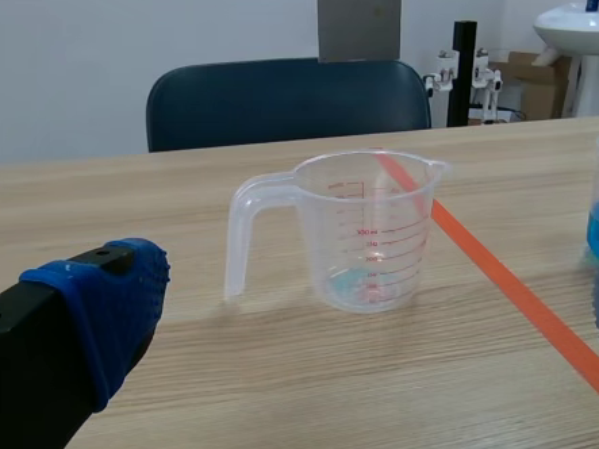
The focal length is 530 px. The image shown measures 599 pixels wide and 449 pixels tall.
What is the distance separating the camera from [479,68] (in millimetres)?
2076

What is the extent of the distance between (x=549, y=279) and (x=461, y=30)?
1.78 metres

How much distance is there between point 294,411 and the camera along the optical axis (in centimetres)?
27.2

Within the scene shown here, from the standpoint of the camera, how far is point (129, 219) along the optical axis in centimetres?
51.7

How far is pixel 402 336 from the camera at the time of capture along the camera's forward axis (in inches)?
12.86

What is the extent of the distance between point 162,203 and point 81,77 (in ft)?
3.21

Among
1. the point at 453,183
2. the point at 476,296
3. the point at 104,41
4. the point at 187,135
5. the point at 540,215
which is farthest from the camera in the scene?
the point at 104,41

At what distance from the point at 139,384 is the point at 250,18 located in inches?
54.61

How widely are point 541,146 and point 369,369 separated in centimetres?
49.2

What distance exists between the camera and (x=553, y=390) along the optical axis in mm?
274

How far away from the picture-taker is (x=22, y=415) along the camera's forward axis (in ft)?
0.25

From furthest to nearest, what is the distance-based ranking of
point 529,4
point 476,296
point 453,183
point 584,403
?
point 529,4 → point 453,183 → point 476,296 → point 584,403

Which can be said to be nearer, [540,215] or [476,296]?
[476,296]

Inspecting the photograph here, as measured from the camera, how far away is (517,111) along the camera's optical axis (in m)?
2.57

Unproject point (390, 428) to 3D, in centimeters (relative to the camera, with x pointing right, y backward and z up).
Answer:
(4.5, -25.7, -10.2)

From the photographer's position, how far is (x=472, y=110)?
2.37m

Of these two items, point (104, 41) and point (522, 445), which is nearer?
point (522, 445)

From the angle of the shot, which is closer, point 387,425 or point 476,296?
point 387,425

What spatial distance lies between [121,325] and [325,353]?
0.23m

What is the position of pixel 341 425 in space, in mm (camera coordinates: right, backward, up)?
(21, -261, -102)

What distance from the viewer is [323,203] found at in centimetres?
30.7

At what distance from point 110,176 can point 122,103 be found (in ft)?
2.88

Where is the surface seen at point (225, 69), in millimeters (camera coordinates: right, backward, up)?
(-114, -859, 239)
